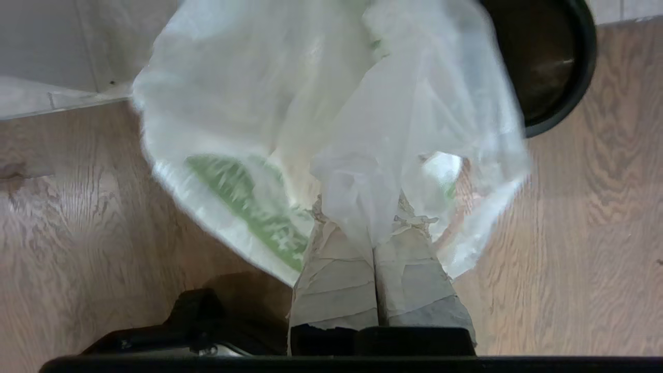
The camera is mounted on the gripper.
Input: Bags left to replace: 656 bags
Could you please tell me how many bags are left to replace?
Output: 656 bags
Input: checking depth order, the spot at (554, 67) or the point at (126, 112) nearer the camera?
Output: The spot at (554, 67), by the look of it.
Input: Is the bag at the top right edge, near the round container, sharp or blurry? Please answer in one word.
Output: Blurry
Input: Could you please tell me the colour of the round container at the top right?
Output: Black
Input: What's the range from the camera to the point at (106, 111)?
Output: The depth is 0.709 m.
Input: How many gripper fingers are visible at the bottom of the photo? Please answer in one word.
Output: Two
